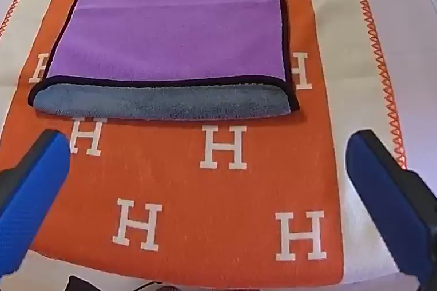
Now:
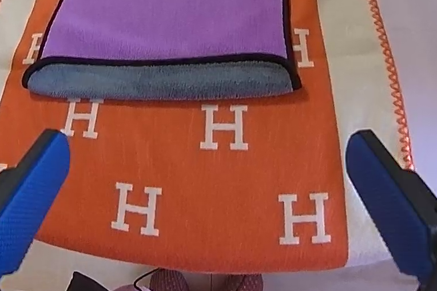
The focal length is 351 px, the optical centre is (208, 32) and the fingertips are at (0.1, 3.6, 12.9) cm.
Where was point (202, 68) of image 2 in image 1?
[203, 90]
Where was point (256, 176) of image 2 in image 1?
[254, 195]
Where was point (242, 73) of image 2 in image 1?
[242, 95]
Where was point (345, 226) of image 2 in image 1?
[341, 243]
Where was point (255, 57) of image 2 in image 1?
[255, 79]
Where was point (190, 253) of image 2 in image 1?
[189, 268]
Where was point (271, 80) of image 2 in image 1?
[270, 102]
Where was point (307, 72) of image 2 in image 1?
[305, 94]
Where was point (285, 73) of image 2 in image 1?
[283, 95]
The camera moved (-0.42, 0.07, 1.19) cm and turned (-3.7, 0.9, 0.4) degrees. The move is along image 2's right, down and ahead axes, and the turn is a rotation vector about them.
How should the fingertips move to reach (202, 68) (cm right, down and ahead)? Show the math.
Match in image 1: (203, 90)
Lens distortion: small
Without the rotation = (203, 90) rotated by (3.7, -0.9, -0.4) degrees = (198, 67)
Parallax in x = 198 - 202 = -4 px, too small to triangulate
Depth ≈ 34.8 cm
Right of the camera = (x - centre x) * depth / focal length = (202 - 208) * 34.8 / 351 = -0.6 cm
Down from the camera = (y - centre y) * depth / focal length = (68 - 32) * 34.8 / 351 = 3.6 cm
Offset = (right, down, depth) - fingertips = (-0.6, 3.6, 34.8) - (0.1, 3.6, 12.9) = (-0.7, 0.0, 21.9) cm
Between the fingers? no
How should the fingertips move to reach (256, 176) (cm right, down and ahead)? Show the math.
Match in image 1: (254, 195)
Lens distortion: too large to triangulate
Depth ≈ 29.0 cm
Right of the camera ≈ 4.3 cm
Down from the camera ≈ 12.8 cm
Offset = (right, down, depth) - fingertips = (4.3, 12.8, 29.0) - (0.1, 3.6, 12.9) = (4.2, 9.2, 16.1) cm
Between the fingers? no
